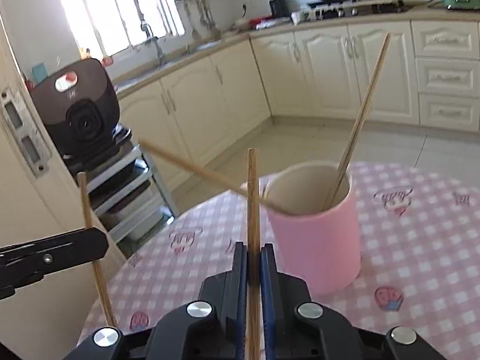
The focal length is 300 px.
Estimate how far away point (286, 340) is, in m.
0.070
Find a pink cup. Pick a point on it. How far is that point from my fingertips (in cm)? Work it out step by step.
Where the fingertips would meet: at (253, 259), depth ≈ 12.9 cm
Pink cup: at (318, 245), depth ≈ 23.9 cm
Forward = object depth - fingertip depth = 23.9 - 12.9 = 11.0 cm
Right of the fingertips ≈ 5.5 cm
Down from the fingertips ≈ 2.0 cm
Straight-line distance = sqrt(forward^2 + right^2 + down^2) = sqrt(11.0^2 + 5.5^2 + 2.0^2) = 12.5 cm
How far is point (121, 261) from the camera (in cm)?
50.4
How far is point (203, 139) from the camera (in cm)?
196.0
